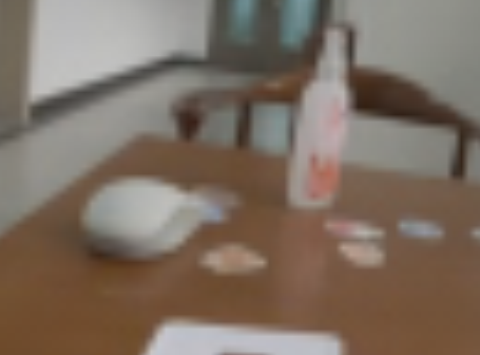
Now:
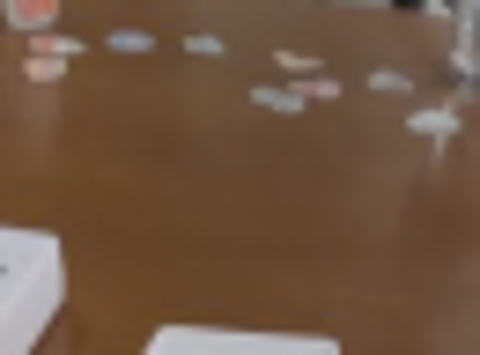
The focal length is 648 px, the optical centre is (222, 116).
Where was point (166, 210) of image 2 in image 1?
out of view
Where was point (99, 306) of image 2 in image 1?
out of view
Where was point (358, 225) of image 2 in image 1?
out of view
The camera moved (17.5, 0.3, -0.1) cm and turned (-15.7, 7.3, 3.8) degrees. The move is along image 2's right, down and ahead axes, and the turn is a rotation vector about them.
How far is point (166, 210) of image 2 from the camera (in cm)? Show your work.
In image 1: out of view, so can't triangulate
Depth by eye ≈ 32.2 cm
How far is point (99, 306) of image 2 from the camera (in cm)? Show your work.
In image 1: out of view, so can't triangulate
Depth by eye ≈ 25.4 cm
